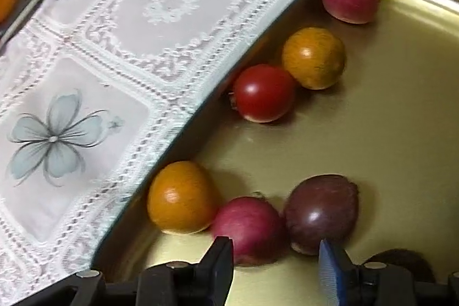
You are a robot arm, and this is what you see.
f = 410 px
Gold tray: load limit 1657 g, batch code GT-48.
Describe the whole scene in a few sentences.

A shiny gold tray lies at an angle next to a pale, lace-patterned cloth. Red, orange, pink and dark purple round fruits are spread out on the tray. The black fingers of a gripper reach in from the bottom edge.

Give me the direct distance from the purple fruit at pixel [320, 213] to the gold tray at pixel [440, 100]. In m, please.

around 0.117 m

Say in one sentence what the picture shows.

A black gripper is positioned over a gold tray holding several round fruits, with a patterned tablecloth beside it.

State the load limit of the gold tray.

The load limit of the gold tray is 1657 g.

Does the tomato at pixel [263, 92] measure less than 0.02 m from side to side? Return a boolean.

false

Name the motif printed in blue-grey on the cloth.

A flower with petals

